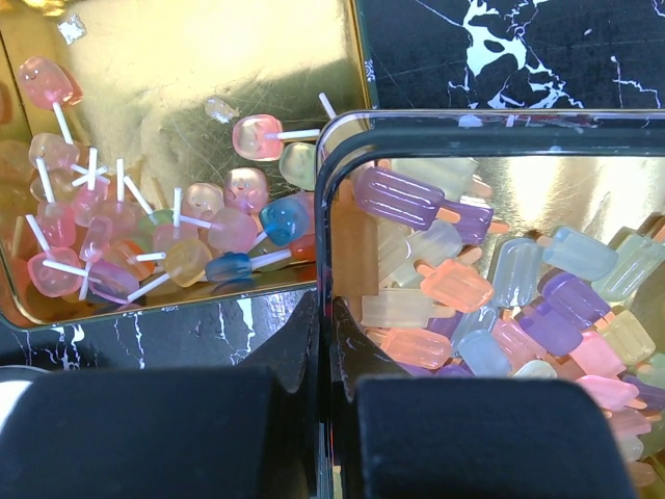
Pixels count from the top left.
Can you tell me which is farther away, the spot at (427, 313) or the spot at (572, 26)? Answer: spot at (572, 26)
Depth of the spot at (140, 269) from the viewer (centimetres)? Just the number. Answer: 18.6
I wonder if the spot at (580, 364) is further away from the camera than the spot at (198, 77). Answer yes or no. Answer: no
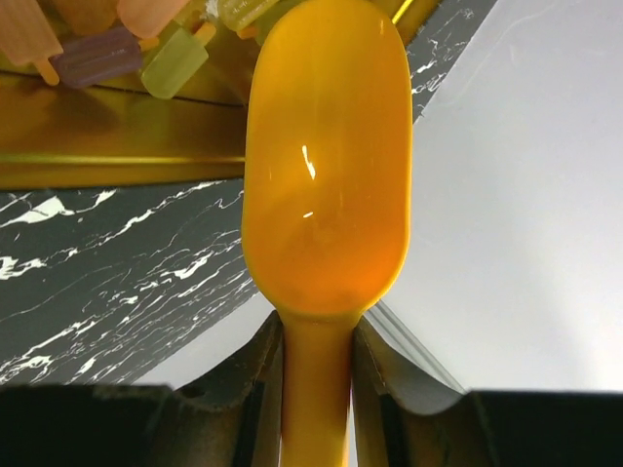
Can you tell me which is farther away, the spot at (559, 209) or the spot at (343, 69)? Answer: spot at (559, 209)
Depth of the spot at (284, 241) from the viewer (centimetres)? Just the number. Answer: 11.4
I wonder if the spot at (418, 155) is further away from the camera than the spot at (376, 281). Answer yes or no. Answer: yes
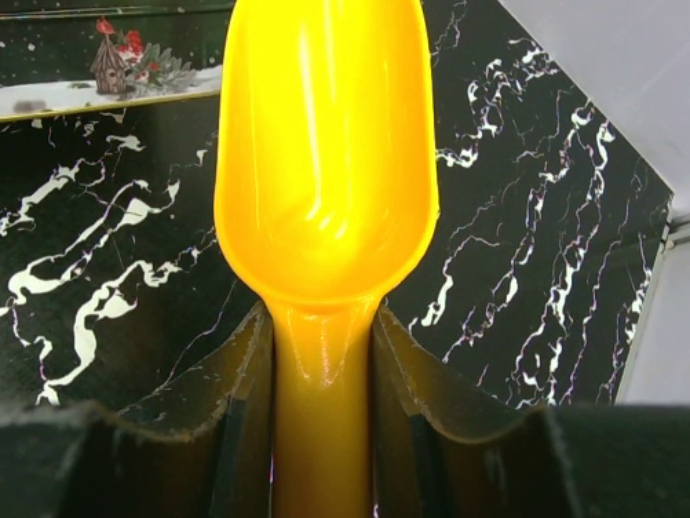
Can you tell me which is farther away, the spot at (47, 288) or the spot at (302, 328)? Answer: spot at (47, 288)
Depth of the spot at (544, 342) from the viewer (centimetres)? Just the number. Answer: 48.5
I wonder if the spot at (641, 143) is further away from the camera than the spot at (273, 489). Answer yes or no. Answer: yes
